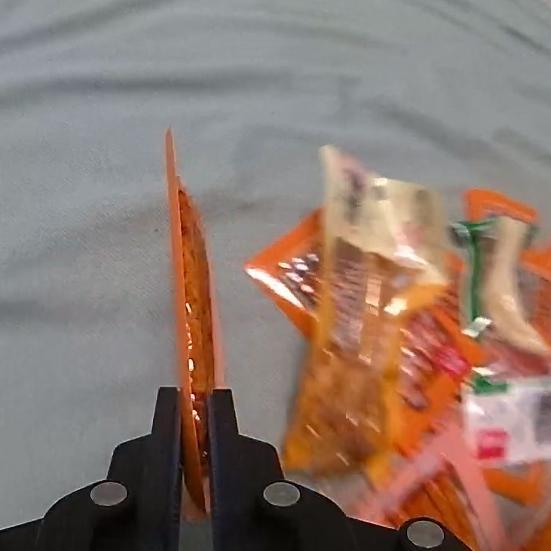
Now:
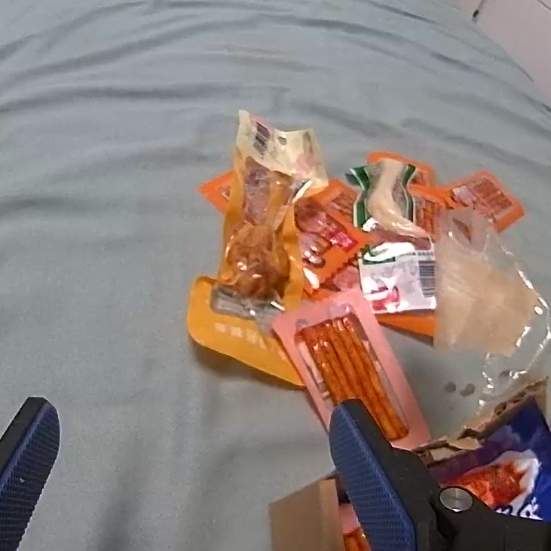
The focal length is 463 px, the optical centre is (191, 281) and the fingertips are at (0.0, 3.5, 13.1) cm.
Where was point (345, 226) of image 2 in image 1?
[453, 333]
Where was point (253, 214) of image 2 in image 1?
[342, 340]
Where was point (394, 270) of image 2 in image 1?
[508, 408]
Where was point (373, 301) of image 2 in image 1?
[477, 449]
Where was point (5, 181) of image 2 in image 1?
out of view
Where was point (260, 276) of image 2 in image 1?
[348, 454]
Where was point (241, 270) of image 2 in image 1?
[321, 447]
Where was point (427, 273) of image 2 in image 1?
[546, 411]
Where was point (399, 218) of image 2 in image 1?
[520, 324]
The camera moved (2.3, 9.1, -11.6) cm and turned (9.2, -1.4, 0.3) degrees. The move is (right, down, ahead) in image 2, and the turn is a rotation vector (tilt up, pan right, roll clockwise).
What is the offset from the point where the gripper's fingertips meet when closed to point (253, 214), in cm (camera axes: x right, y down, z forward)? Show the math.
Same point in image 1: (342, 340)
Lens distortion: small
With the camera's turn undone = (342, 340) rotated by (-9.2, 1.4, -0.3) degrees = (361, 418)
Disparity in y = 418 − 214 = 204 px
Pixels from centre = 418 − 281 = 137 px
Depth = (focal length × move down − pixels from centre × move ahead) ÷ disparity = (463 × 9.1 − 137 × (-11.6)) ÷ 204 = (4213.3 − (-1589.2)) ÷ 204 = 5802.5 ÷ 204 = 28.4 cm
Right of the camera = (x − centre x) × depth ÷ focal length = (253 − 191) × 28.4 ÷ 463 = 3.8 cm
Down from the camera = (y − centre y) × depth ÷ focal length = (214 − 281) × 28.4 ÷ 463 = -4.1 cm
Offset = (right, down, depth) − fingertips = (3.8, -4.1, 28.4) − (0.0, 3.5, 13.1) = (3.8, -7.6, 15.3) cm
Is that point where the fingertips would close? no
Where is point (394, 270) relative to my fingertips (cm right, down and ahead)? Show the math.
Same point in image 1: (508, 408)
Lens distortion: too large to triangulate
Depth by eye ≈ 27.8 cm
Right of the camera ≈ 13.0 cm
Down from the camera ≈ -0.7 cm
Offset = (right, down, depth) − fingertips = (13.0, -0.7, 27.8) − (0.0, 3.5, 13.1) = (13.0, -4.2, 14.7) cm
Is that point where the fingertips would close? no
